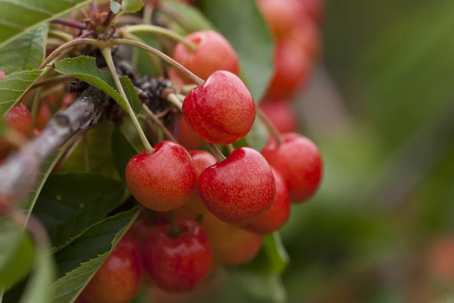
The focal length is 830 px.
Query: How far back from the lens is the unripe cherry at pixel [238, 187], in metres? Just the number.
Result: 0.238
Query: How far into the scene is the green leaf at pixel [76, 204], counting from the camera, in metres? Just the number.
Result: 0.269
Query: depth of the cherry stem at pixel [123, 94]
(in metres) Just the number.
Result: 0.244
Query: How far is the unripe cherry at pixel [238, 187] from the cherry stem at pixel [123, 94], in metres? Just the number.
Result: 0.043
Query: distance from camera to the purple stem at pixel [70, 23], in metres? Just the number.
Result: 0.261
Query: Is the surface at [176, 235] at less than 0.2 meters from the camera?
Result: no
